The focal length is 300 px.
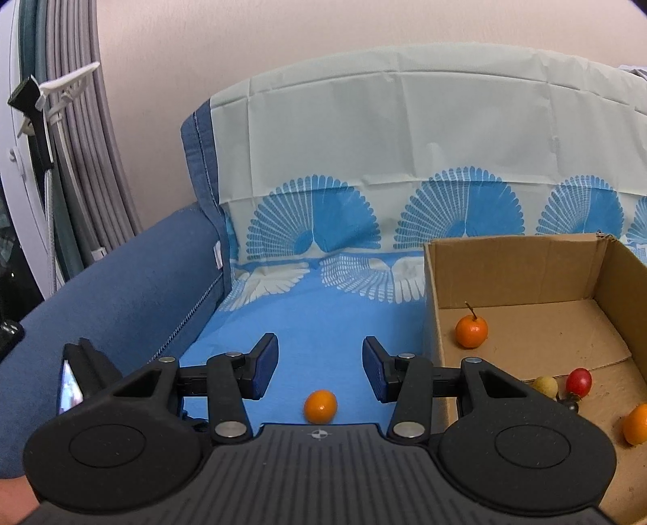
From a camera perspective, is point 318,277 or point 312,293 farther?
point 318,277

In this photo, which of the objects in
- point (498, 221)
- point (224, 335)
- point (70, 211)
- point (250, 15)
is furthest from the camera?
point (70, 211)

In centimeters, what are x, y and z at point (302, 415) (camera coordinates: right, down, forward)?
(-2.0, 16.4, 31.7)

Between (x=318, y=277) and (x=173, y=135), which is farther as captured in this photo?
(x=173, y=135)

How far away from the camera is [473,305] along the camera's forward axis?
0.370m

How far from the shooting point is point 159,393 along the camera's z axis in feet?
0.222

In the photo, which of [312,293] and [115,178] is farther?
[115,178]

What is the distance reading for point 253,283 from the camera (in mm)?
612

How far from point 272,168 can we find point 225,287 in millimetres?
263

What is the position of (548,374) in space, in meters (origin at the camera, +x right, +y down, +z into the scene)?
(0.249, 0.112, 0.246)

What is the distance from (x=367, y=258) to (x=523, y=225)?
0.332m

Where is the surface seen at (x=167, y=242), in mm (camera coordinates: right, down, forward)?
(-275, -52, 495)

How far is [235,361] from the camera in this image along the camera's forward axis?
99 mm

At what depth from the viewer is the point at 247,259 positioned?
0.629 m

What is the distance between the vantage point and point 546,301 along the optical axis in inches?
13.27

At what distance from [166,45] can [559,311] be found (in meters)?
1.115

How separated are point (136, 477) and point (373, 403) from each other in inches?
12.49

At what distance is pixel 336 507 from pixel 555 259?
0.408 metres

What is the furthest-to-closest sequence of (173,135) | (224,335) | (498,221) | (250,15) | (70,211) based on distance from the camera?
(173,135)
(70,211)
(250,15)
(498,221)
(224,335)

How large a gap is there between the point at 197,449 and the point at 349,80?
0.603 meters

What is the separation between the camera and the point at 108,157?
76.3 centimetres

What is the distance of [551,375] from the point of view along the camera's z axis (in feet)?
0.797

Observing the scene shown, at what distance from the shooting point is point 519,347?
29.2cm
